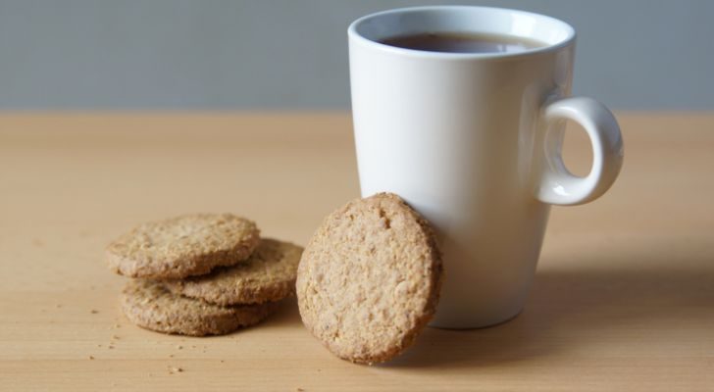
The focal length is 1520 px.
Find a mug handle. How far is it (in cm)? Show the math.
Position in the image: (601, 151)
Endpoints: (568, 205), (586, 98)
Apparent size = √((586 - 568)² + (205 - 98)²) = 109 px
Real size ≈ 3.9 cm
Depth = focal length × real size / apparent size = 1520 × 3.9 / 109 = 54.4 cm
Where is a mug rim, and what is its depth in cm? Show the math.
Position in the image: (459, 55)
Endpoints: (347, 31), (575, 35)
Apparent size = √((575 - 347)² + (35 - 31)²) = 228 px
Real size ≈ 8.5 cm
Depth = focal length × real size / apparent size = 1520 × 8.5 / 228 = 56.7 cm
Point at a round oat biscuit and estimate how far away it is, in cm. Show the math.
Position in the image: (369, 279)
Endpoints: (347, 358), (392, 195)
Apparent size = √((392 - 347)² + (358 - 195)²) = 169 px
Real size ≈ 6.1 cm
Depth = focal length × real size / apparent size = 1520 × 6.1 / 169 = 54.9 cm
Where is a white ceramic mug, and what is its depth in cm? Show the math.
Position in the image: (475, 144)
Endpoints: (433, 9), (519, 312)
Apparent size = √((519 - 433)² + (312 - 9)²) = 315 px
Real size ≈ 11.7 cm
Depth = focal length × real size / apparent size = 1520 × 11.7 / 315 = 56.5 cm
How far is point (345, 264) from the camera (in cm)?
55.9
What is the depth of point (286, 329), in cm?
59.0
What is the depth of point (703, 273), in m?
0.645
